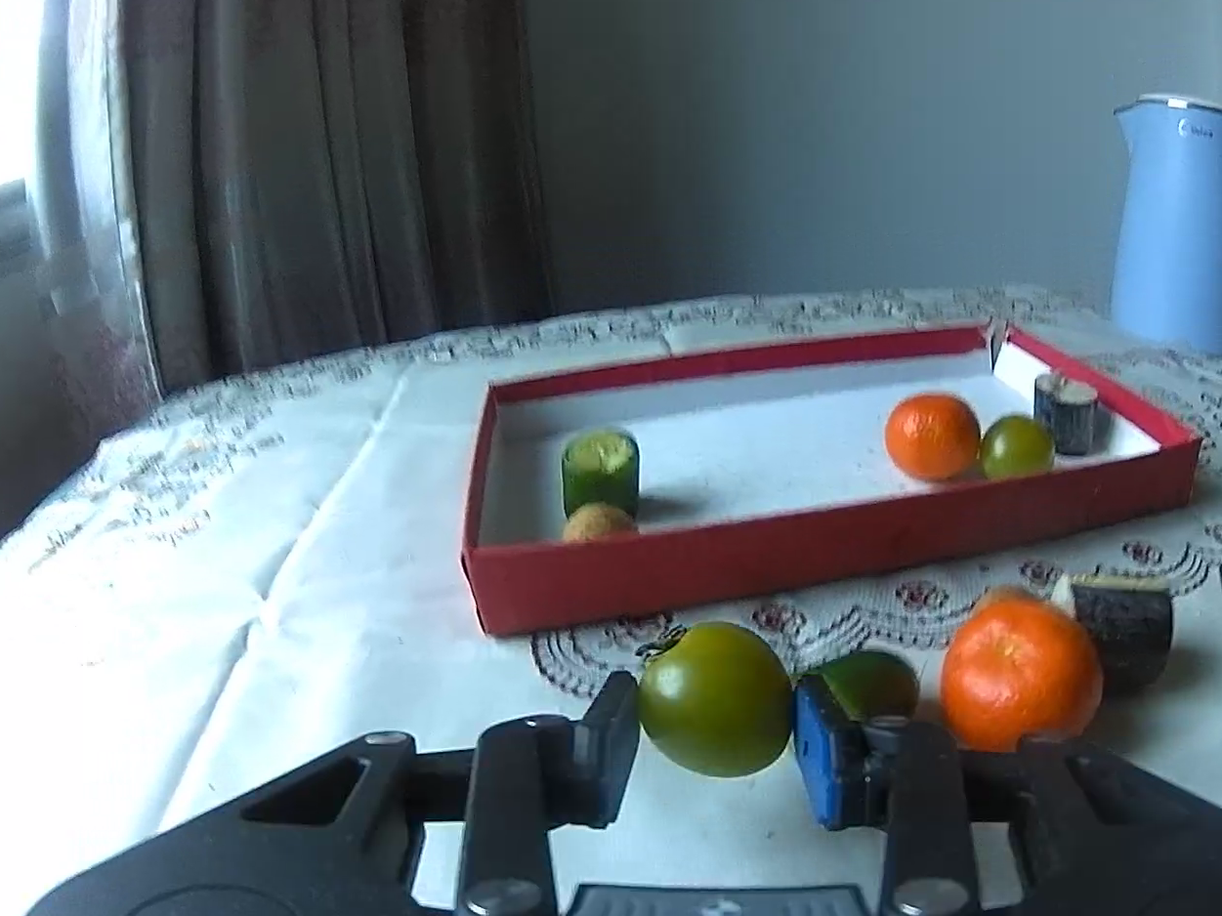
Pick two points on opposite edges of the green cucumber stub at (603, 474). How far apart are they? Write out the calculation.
Physical size ~ 3.0 cm
Opposite edges: (562, 474), (638, 474)
Size in the image = 638 - 562 = 76 px
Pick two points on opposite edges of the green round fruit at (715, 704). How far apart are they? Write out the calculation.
Physical size ~ 3.1 cm
Opposite edges: (715, 622), (715, 776)
Size in the image = 776 - 622 = 154 px
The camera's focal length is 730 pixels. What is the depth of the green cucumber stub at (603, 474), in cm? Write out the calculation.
Depth = focal length * physical size / size in the image = 730 * 3.0 / 76 = 28.8 cm
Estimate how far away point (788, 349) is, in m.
0.41
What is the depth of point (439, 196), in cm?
105.4
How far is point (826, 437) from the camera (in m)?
0.37
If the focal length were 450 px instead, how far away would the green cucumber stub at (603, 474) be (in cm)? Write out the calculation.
Depth = focal length * physical size / size in the image = 450 * 3.0 / 76 = 17.8 cm
